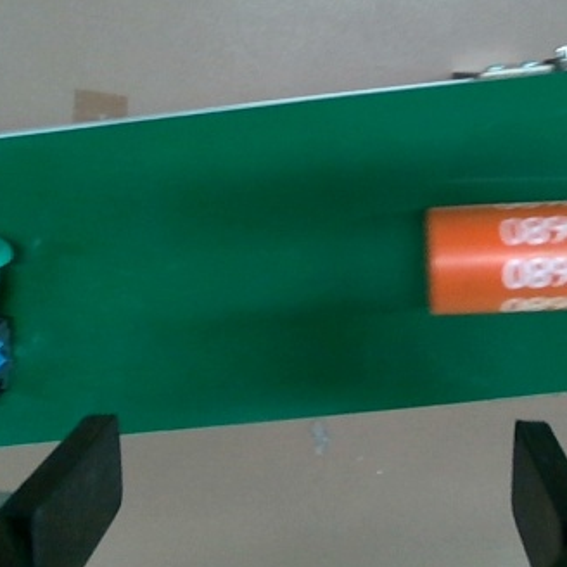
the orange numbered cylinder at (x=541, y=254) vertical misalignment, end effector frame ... 2 centimetres up
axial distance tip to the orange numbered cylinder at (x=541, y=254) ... 10 centimetres
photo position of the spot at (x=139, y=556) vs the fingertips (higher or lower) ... Lower
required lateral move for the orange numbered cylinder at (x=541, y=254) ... Right
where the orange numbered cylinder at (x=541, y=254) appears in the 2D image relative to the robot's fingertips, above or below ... Above
